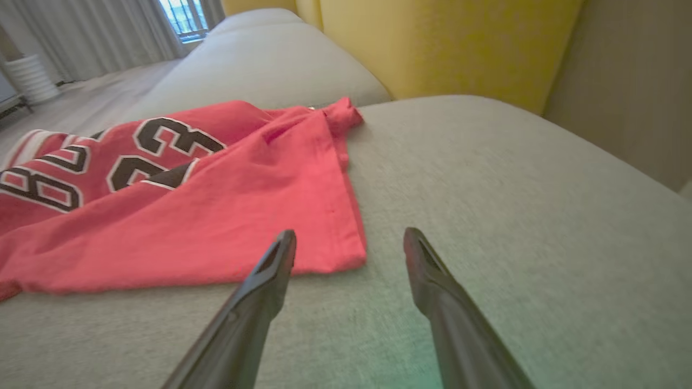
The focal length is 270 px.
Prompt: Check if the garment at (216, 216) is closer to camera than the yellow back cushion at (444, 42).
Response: yes

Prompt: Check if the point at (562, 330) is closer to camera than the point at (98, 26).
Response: yes

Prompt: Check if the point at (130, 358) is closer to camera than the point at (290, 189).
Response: yes

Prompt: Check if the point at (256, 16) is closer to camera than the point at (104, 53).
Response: yes

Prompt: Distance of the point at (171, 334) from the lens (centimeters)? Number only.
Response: 13

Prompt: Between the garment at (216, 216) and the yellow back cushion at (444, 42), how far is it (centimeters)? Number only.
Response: 45

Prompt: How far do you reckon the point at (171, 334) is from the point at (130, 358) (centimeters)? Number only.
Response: 2

